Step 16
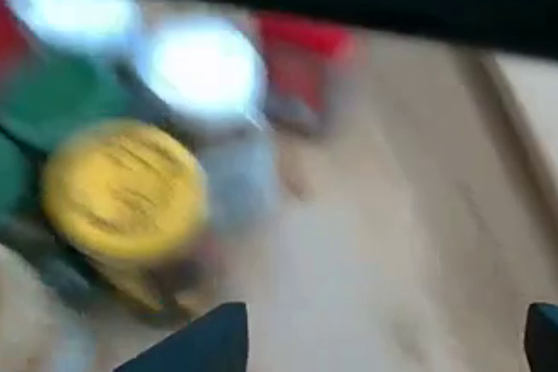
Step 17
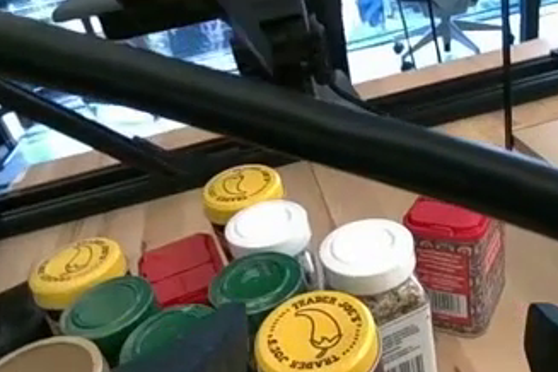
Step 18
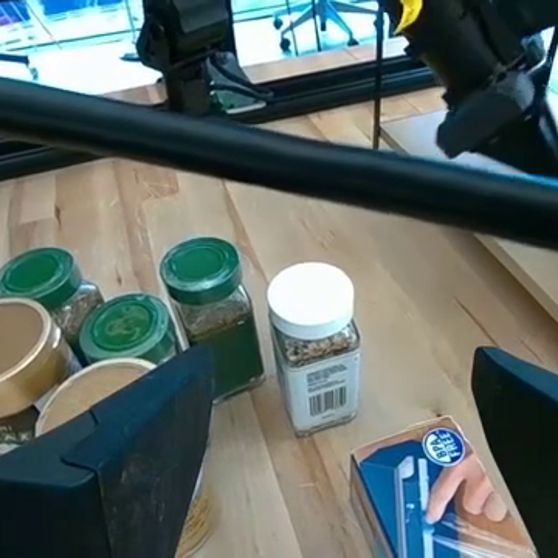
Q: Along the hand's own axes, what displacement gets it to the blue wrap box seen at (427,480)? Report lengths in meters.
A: 0.048 right, then 0.110 down, then 0.087 forward
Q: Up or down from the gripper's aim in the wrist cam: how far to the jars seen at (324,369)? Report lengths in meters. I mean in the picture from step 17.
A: 0.062 down
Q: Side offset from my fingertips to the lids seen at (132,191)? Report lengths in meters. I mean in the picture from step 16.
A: 0.081 left
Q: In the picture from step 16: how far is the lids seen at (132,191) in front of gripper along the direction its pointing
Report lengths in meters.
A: 0.085
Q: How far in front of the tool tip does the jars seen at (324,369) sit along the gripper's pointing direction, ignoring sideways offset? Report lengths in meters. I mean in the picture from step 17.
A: 0.075
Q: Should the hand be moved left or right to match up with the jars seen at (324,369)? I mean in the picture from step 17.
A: left
